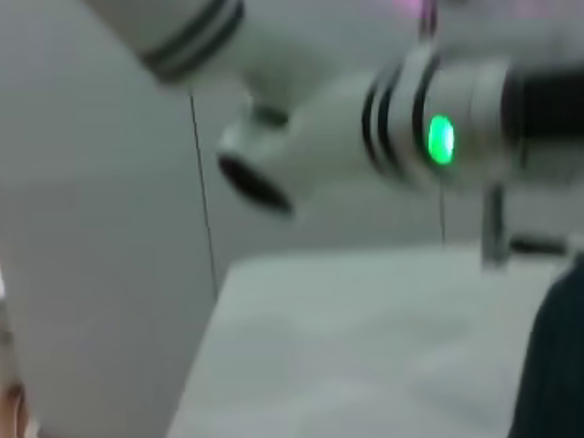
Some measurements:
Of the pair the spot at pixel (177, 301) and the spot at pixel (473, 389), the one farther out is the spot at pixel (177, 301).
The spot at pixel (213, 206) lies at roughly 1.61 m from the camera.
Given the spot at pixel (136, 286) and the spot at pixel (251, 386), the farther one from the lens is the spot at pixel (136, 286).
